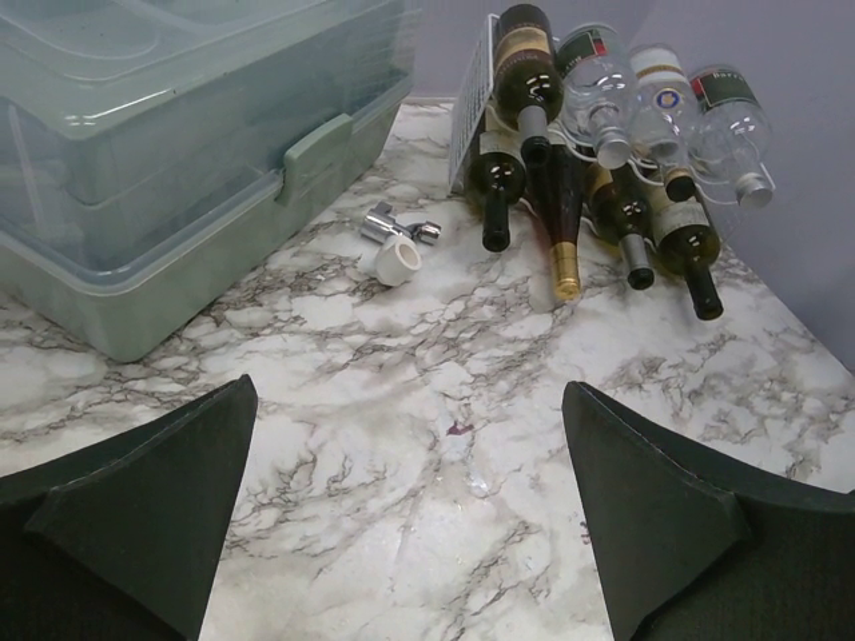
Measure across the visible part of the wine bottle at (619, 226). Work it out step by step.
Real size ≈ 6.4 cm
Endpoints: (597, 233), (648, 217)
Apparent size = √((648 - 597)² + (233 - 217)²) = 53 px
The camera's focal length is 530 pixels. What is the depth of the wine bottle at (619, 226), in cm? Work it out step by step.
Distance from the camera = focal length · real size / apparent size = 530 · 6.4 / 53 = 64.0 cm
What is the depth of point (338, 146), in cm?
45.8
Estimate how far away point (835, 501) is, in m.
0.07
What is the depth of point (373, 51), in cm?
49.2
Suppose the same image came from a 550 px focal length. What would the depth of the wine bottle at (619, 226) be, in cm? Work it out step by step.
Distance from the camera = focal length · real size / apparent size = 550 · 6.4 / 53 = 66.4 cm
